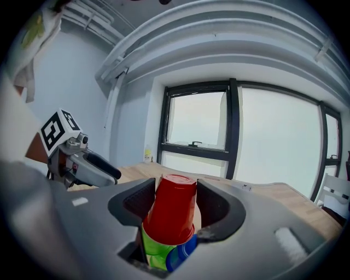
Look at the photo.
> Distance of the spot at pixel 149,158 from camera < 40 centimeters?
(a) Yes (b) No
(b) No
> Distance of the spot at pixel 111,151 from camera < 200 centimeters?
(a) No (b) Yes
(b) Yes
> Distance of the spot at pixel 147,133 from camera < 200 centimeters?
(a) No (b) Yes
(b) Yes
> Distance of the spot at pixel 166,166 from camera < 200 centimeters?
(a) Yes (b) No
(a) Yes
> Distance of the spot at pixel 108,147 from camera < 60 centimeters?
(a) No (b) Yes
(a) No
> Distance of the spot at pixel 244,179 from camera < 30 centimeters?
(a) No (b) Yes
(a) No
